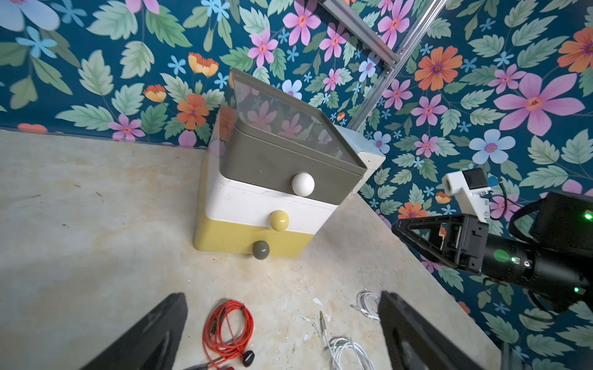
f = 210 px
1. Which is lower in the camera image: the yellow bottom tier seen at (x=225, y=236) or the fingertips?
the fingertips
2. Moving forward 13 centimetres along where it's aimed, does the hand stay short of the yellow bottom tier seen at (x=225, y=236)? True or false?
true
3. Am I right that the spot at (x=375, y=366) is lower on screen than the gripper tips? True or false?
true
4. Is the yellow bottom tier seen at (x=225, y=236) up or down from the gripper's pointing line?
down
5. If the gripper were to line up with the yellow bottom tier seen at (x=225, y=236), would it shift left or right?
left
